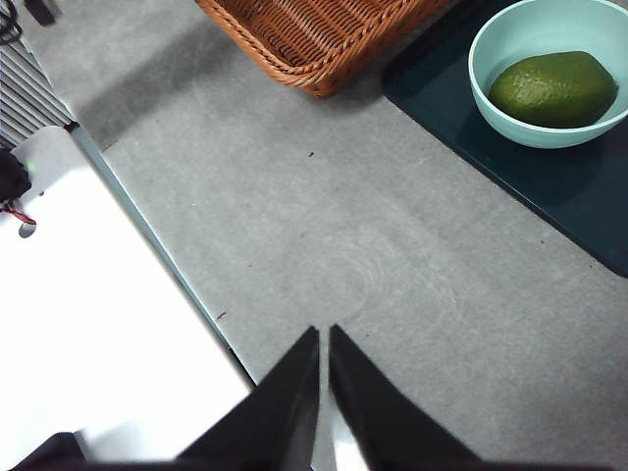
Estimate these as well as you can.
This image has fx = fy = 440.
Distance of the spot at pixel (x=553, y=284) from camera < 41 cm? -> yes
From where this photo was taken, how far away is the spot at pixel (x=401, y=390)? [centimeters] Use a full sentence. -> Relative to the camera, the spot at pixel (x=401, y=390) sits at a depth of 30.4 cm.
Does the spot at pixel (x=245, y=129) appear closer to the camera than the spot at pixel (x=497, y=277) in this picture? -> no
Estimate the camera's range to the spot at pixel (x=71, y=237). [centimeters] Use a full sentence. -> The camera sees the spot at pixel (x=71, y=237) at a depth of 41.1 cm.
How far is the spot at pixel (x=553, y=284) located from the spot at pixel (x=401, y=390)? [centimeters] Use a full sentence. -> A string stretched from the spot at pixel (x=553, y=284) to the spot at pixel (x=401, y=390) would measure 12.8 cm.
